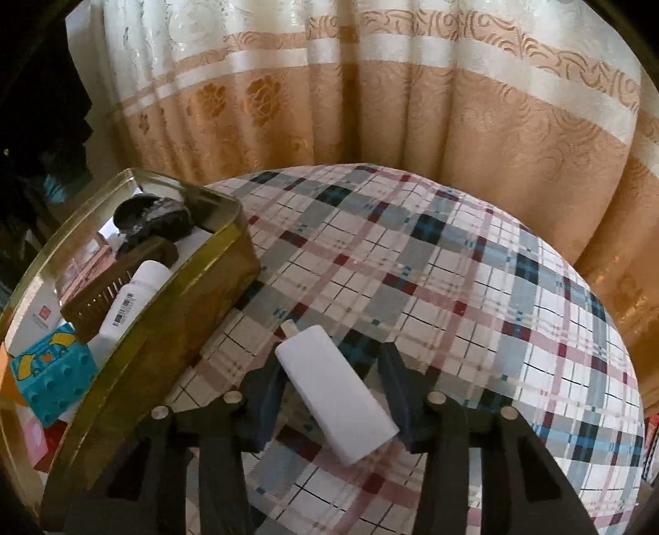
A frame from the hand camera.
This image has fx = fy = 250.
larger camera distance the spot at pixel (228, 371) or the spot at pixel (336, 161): the spot at pixel (336, 161)
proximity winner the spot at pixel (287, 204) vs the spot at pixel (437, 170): the spot at pixel (287, 204)
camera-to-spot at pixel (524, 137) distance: 0.152m
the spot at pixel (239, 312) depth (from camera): 0.146m
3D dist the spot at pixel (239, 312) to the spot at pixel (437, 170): 0.242m
